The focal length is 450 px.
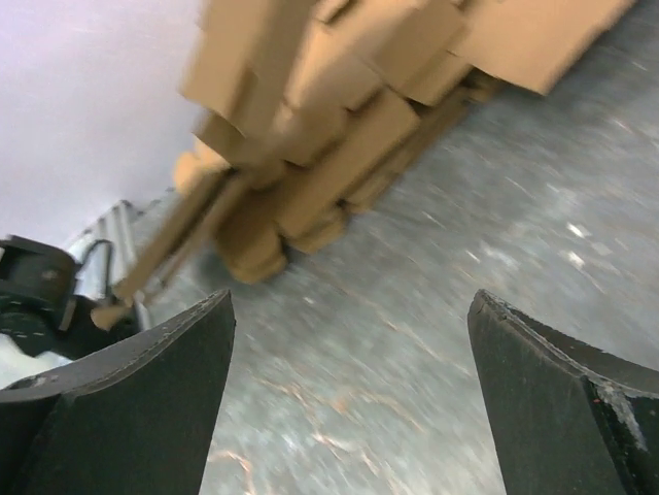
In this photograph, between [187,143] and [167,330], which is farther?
[187,143]

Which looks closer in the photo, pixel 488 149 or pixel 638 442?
pixel 638 442

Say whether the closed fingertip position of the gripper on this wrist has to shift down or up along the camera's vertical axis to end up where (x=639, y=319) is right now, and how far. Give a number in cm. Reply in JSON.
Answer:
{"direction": "down", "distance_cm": 2.6}

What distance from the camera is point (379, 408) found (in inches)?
12.26

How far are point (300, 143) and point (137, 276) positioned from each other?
0.19 m

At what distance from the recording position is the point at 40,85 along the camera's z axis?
0.62m

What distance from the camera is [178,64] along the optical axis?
0.67 metres

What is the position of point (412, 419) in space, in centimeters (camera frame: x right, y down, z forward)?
(5.6, 11.5, 29.5)

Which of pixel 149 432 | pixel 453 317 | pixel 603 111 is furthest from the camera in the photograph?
pixel 603 111

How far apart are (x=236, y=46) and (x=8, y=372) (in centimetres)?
56.0

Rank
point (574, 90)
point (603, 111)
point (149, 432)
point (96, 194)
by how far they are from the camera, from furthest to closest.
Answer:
point (96, 194), point (574, 90), point (603, 111), point (149, 432)

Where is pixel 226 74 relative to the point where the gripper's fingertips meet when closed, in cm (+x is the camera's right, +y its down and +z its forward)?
(-6.7, -11.8, 11.3)

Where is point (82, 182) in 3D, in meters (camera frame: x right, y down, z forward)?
(-0.380, -0.101, 0.707)

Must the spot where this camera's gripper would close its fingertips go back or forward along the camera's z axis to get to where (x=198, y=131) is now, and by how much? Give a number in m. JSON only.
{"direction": "forward", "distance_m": 0.135}

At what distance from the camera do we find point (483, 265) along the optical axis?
33.5 cm

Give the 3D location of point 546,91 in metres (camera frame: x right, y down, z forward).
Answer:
(0.205, -0.147, 0.407)

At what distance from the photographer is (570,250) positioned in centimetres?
30.6

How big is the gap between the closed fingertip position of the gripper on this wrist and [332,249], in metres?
0.28

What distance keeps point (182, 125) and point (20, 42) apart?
22.1cm

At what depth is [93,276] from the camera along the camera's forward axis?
2.078 ft

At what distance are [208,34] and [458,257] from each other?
9.26 inches

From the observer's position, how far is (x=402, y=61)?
0.42m

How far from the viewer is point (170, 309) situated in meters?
0.51

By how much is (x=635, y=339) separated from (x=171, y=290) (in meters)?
0.46

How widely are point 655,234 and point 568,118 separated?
14.0 cm

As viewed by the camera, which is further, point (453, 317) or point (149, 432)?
point (453, 317)

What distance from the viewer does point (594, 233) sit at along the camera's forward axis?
0.996 feet
